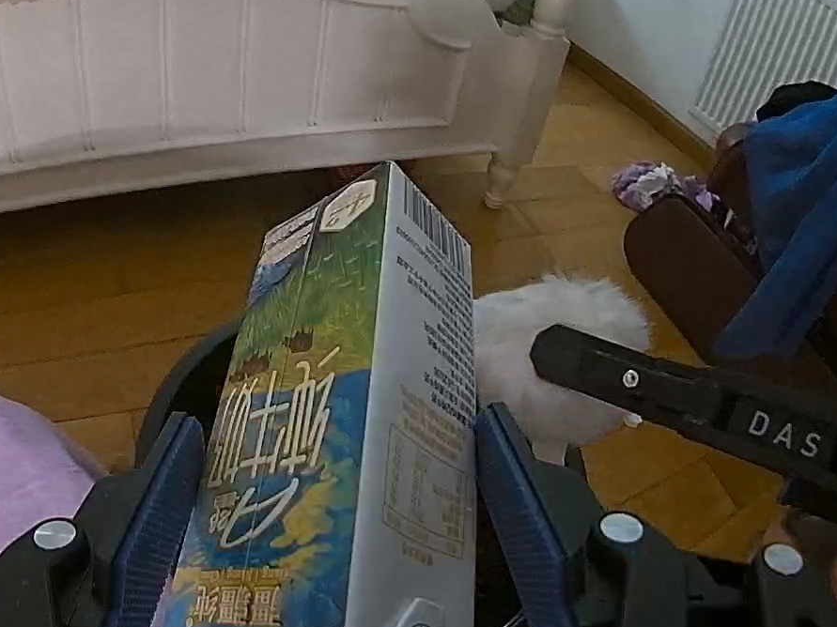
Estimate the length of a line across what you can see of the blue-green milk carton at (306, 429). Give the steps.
True size: about 5.4 cm
Opposite edges: (211, 426), (474, 436)
Size in pixels = sqrt((474 - 211)^2 + (436 - 426)^2) = 263 px
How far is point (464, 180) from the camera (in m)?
1.375
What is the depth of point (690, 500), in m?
0.776
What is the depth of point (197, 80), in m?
0.877
